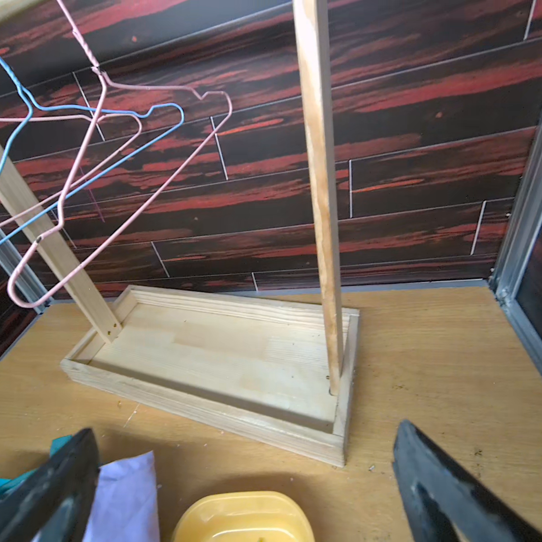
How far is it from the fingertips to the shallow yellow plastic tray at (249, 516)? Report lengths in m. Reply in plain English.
Right now, the shallow yellow plastic tray at (249, 516) is 0.365 m from the gripper tips.
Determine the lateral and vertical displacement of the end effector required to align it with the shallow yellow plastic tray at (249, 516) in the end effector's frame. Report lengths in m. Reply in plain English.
The sideways and vertical offset from the gripper's axis to the shallow yellow plastic tray at (249, 516) is 0.011 m right and 0.335 m down.
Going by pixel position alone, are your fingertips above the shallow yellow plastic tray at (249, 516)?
Yes.
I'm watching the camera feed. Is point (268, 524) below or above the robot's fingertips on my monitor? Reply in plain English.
Point (268, 524) appears below the robot's fingertips in the frame.
